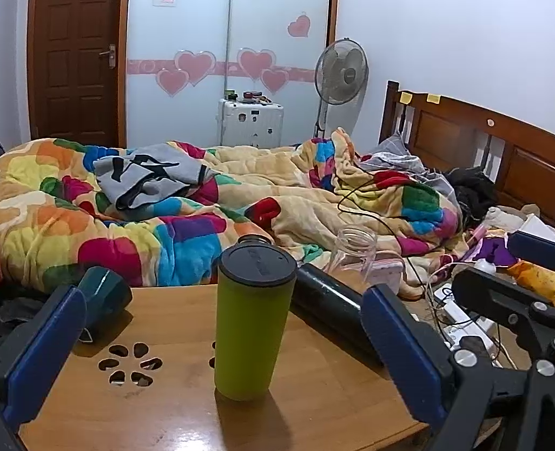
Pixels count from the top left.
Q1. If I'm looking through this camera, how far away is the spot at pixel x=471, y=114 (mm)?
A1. 1279 mm

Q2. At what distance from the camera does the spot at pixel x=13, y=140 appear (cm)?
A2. 204.5 cm

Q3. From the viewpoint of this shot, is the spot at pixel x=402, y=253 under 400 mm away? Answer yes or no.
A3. no

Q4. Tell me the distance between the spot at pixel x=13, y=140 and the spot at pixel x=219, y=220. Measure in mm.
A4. 2478 mm

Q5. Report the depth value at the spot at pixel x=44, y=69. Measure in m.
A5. 2.061 m

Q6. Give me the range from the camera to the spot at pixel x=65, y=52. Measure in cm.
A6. 206.9 cm

